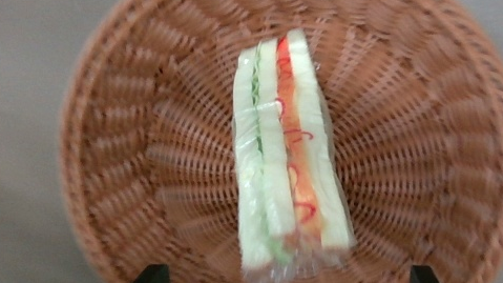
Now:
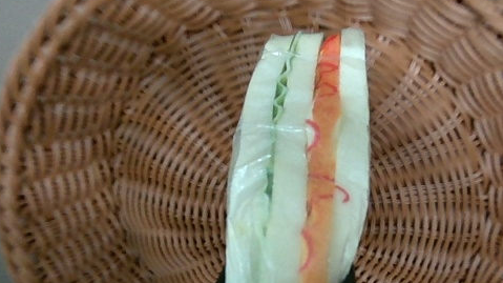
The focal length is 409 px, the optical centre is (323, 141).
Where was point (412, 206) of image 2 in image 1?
[384, 142]
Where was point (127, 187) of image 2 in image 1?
[166, 193]
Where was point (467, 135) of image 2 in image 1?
[408, 72]
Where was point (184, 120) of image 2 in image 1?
[192, 127]
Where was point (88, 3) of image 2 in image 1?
[101, 58]
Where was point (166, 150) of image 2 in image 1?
[186, 155]
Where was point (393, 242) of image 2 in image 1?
[380, 175]
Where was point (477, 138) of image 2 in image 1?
[416, 72]
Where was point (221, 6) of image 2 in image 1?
[194, 33]
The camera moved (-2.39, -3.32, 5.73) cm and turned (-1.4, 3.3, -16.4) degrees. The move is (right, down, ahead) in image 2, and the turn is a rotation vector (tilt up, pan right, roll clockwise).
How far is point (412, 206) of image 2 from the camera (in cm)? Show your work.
Same point in image 1: (384, 142)
Lens distortion: small
Corrected for the turn = (384, 142) rotated by (1.4, -3.3, 16.4) degrees = (359, 146)
Disparity in y = 146 - 206 = -60 px
Pixels from centre = 146 - 141 = 5 px
Depth = (focal length * move down - pixels from centre * move ahead) / disparity = (409 * (-3.32) - 5 * 5.73) / (-60) = (-1357.88 - 28.65) / (-60) = -1386.53 / (-60) = 23.1 cm
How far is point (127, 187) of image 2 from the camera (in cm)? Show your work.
Same point in image 1: (166, 193)
Lens distortion: small
Corrected for the turn = (166, 193) rotated by (1.4, -3.3, 16.4) degrees = (132, 133)
Disparity in y = 133 - 187 = -54 px
Pixels from centre = 133 - 141 = -8 px
Depth = (focal length * move down - pixels from centre * move ahead) / disparity = (409 * (-3.32) - (-8) * 5.73) / (-54) = (-1357.88 - (-45.84)) / (-54) = -1312.04 / (-54) = 24.3 cm
